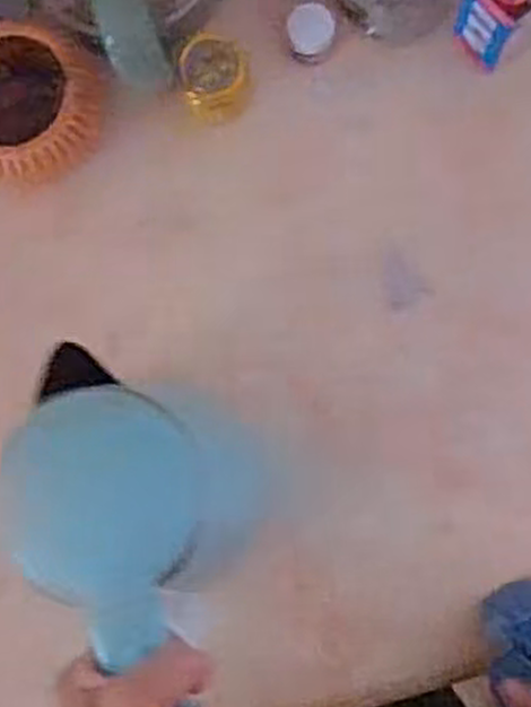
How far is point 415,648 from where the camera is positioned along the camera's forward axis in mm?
644

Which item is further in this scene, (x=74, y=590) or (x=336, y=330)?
(x=336, y=330)

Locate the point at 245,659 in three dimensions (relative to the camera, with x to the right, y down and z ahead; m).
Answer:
(-0.014, 0.214, 0.644)

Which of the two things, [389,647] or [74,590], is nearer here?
[74,590]

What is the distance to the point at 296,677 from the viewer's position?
25.28 inches

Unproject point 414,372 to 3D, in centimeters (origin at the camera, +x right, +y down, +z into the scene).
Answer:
(10.9, 1.3, 66.1)

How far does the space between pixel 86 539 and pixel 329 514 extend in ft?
0.838

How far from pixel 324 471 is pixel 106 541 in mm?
249

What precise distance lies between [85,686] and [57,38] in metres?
0.420

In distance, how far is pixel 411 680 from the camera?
0.642 meters

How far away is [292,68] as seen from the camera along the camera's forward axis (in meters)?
0.651

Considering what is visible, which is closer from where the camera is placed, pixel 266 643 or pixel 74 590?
pixel 74 590

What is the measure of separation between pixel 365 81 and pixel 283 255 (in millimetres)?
142

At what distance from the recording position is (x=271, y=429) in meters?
0.665

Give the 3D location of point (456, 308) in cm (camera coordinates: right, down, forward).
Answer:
(14.1, -3.3, 65.9)

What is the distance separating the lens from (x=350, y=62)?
0.650 meters

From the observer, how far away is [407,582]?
65.2 centimetres

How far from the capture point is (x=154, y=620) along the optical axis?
44.7 centimetres

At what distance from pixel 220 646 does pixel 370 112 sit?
15.73 inches

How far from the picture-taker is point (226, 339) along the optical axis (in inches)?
26.22

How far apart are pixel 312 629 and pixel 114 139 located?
1.261ft
